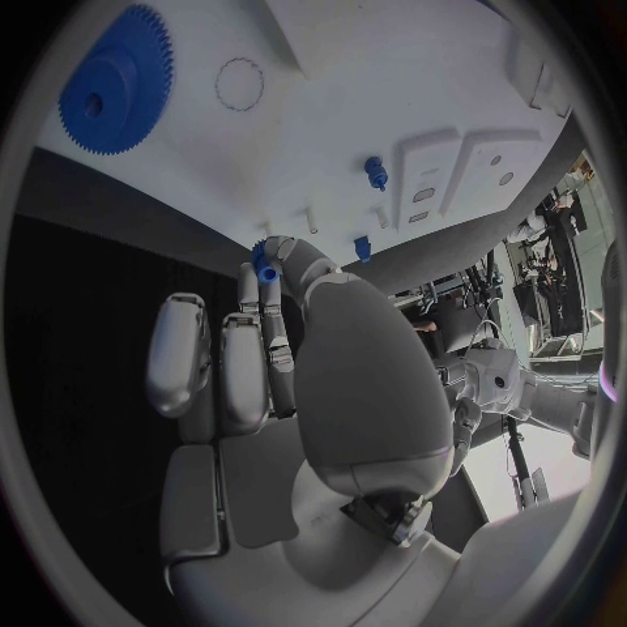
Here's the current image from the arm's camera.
Find the depth of point <375, 162>. Report lengths in centimeters.
10.4 cm

between point <400, 183> and point <376, 274> which is further from camera
point <376, 274>

What's the distance to point <418, 210> from the camera position in centimeters?
15.8 cm

Checking: how far is point <434, 201> from my camera right now in centimeters?
14.8 cm

is point <231, 210> nearer to camera compared to point <419, 212>
yes

how far is it point <434, 201> to point <375, 162>
Report lengths in centimeters.
10.0 cm

